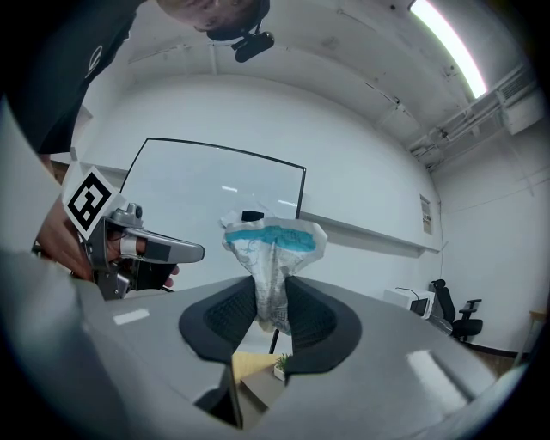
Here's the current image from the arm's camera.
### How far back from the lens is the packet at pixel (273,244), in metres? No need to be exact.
The packet at pixel (273,244) sits about 0.10 metres away.

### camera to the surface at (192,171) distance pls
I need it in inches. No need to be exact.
I'd estimate 26 inches.

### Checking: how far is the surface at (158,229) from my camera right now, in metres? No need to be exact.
0.57 metres from the camera.

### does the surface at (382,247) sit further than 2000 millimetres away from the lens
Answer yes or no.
No

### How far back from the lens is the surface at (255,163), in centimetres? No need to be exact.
Close to 73 centimetres.

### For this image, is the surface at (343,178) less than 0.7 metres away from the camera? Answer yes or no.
No

